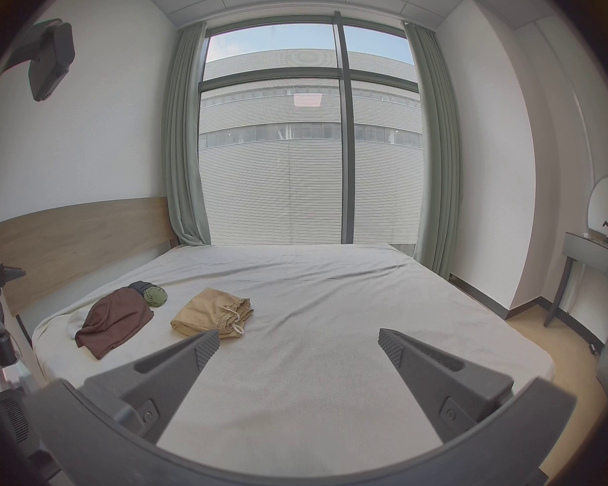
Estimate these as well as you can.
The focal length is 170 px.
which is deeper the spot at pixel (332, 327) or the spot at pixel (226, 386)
the spot at pixel (332, 327)
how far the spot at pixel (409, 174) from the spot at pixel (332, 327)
approx. 153.7 centimeters
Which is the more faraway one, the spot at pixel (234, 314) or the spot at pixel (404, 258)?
the spot at pixel (404, 258)
